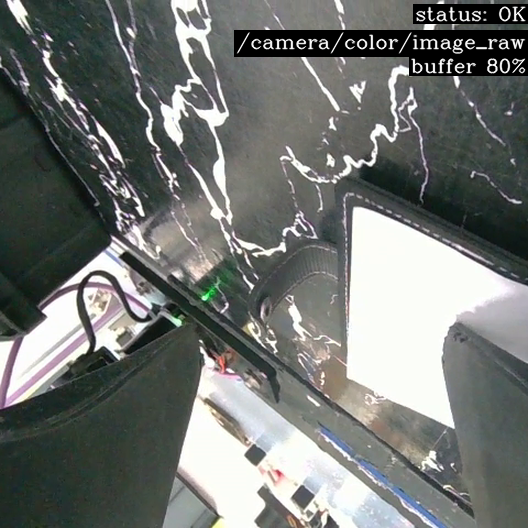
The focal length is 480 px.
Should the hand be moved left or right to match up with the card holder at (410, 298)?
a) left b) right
b
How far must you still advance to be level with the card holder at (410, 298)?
6 mm
